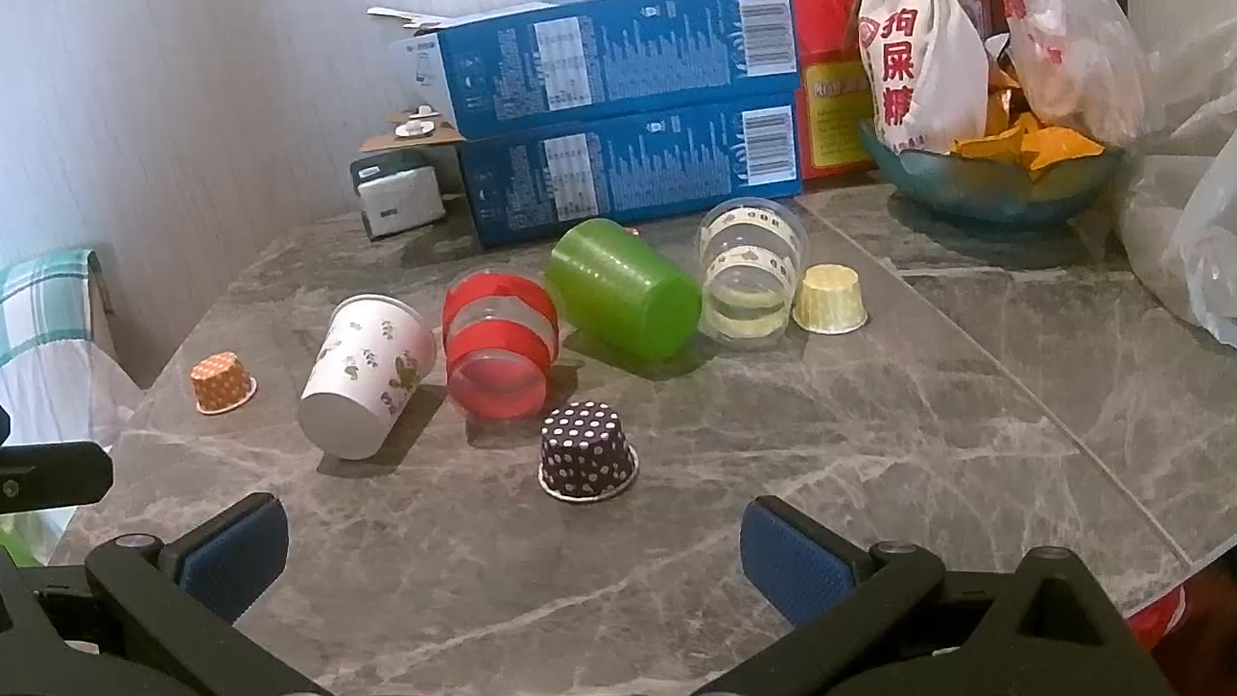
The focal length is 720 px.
In the picture, does the path from the green cup at pixel [606, 277] to the white drawstring bag at pixel [920, 48] go down or up?
Answer:
Up.
State which way the white patterned paper cup at pixel [377, 355] must move sideways for it to be horizontally centred in the photo.
Answer:
Right.
On the screen, to get to the white drawstring bag at pixel [920, 48], which vertical direction does the white patterned paper cup at pixel [377, 355] need to take?
Answer:
Up.
Is the green cup at pixel [606, 277] too wide to fit between gripper fingers opened all the way to 3.8 cm?
Answer:
Yes.
Is the white patterned paper cup at pixel [377, 355] narrow enough to go between the gripper's fingers at their full opening of 8.5 cm?
Answer:
Yes.
